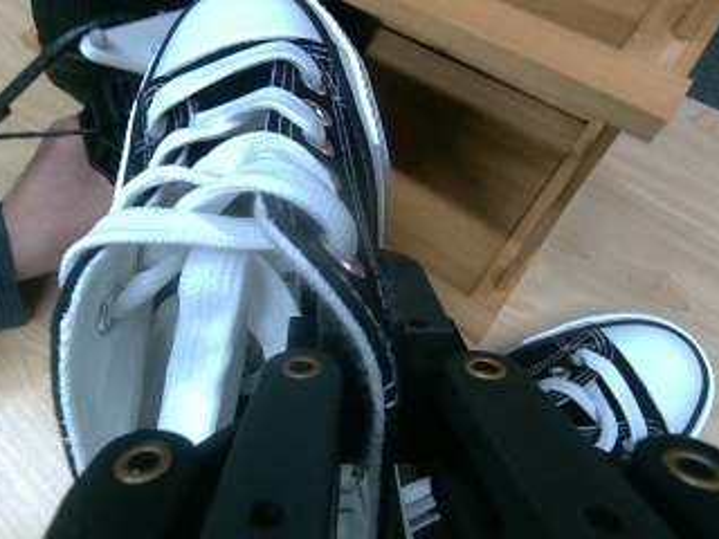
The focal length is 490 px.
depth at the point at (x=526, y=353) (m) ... 0.270
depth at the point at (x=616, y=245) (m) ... 0.352
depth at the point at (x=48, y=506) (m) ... 0.249
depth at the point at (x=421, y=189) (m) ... 0.358
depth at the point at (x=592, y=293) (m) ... 0.334
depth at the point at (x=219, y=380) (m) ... 0.092
